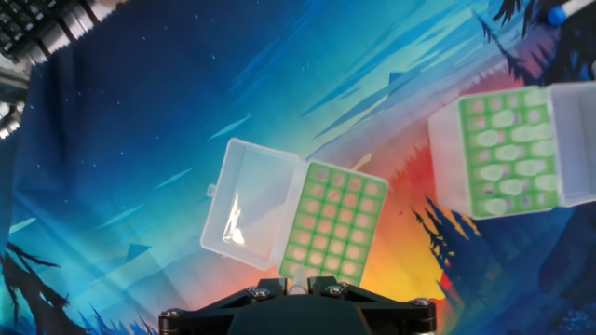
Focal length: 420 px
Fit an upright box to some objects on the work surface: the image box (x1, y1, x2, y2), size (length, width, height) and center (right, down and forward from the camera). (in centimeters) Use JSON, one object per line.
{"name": "clear plastic box", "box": [201, 139, 388, 285], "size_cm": [18.1, 15.4, 13.5], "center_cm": [-1.3, 6.2, 50.0]}

